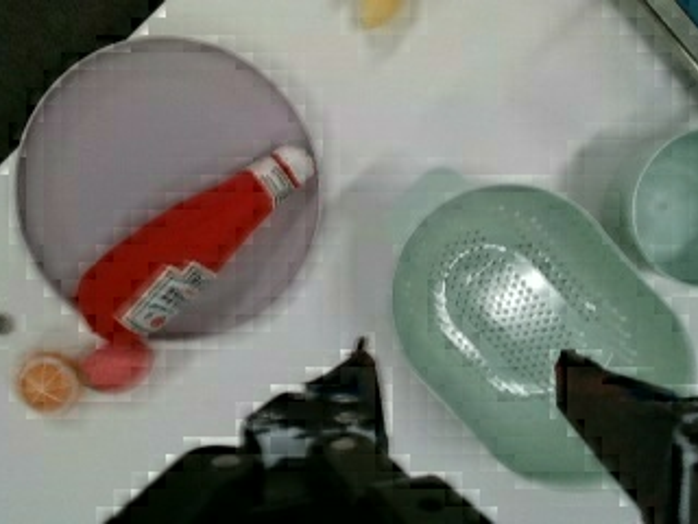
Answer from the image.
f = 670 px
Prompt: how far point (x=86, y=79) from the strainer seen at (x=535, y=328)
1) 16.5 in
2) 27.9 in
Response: 1) 16.5 in

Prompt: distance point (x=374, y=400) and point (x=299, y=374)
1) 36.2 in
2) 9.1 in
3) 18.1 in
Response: 3) 18.1 in

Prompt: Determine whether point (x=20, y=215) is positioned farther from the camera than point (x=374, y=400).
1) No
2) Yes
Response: 2) Yes

